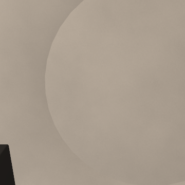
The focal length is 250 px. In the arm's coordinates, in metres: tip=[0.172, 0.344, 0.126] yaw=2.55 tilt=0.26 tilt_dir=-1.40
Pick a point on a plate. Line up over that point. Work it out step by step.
Plate: pixel (121, 87)
Spot straight below the gripper: (131, 111)
Offset right in the picture ≈ -0.007 m
Offset up in the picture ≈ 0.017 m
Picture right, in the arm's axes = (cos(yaw), sin(yaw)) = (cos(2.55), sin(2.55)) = (-0.830, 0.558)
Picture up, in the arm's axes = (-sin(yaw), cos(yaw)) = (-0.558, -0.830)
Move = offset right × picture right + offset up × picture up = -0.007 × (-0.830, 0.558) + 0.017 × (-0.558, -0.830) = (-0.004, -0.018) m
Target = tip + move = (0.172, 0.344) + (-0.004, -0.018) = (0.168, 0.326) m
Distance to move = √((-0.004)² + (-0.018)²) = 0.018 m
Lined up to begin with (within 0.02 m)? 0.018 < 0.02, so yes
